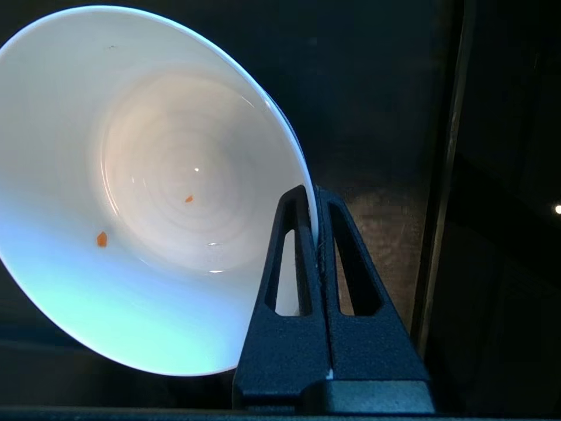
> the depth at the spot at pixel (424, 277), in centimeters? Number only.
18.7
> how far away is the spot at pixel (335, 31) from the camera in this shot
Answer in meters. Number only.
0.161
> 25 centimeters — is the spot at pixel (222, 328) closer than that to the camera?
Yes
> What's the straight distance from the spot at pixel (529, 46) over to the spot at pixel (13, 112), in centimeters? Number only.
19.8
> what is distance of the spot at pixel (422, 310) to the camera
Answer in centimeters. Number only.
19.2
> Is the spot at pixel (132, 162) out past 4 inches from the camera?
Yes
